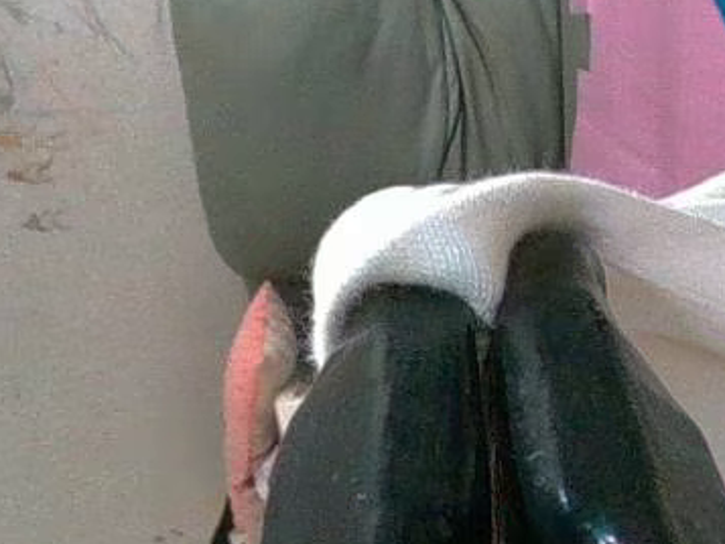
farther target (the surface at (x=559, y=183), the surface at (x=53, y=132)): the surface at (x=53, y=132)
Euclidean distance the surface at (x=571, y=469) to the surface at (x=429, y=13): 99.6 cm
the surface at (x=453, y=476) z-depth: 6.2 cm
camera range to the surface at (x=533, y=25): 102.8 cm
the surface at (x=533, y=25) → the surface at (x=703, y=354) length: 98.4 cm
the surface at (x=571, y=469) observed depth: 6.3 cm
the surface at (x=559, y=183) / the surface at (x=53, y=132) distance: 108.8 cm
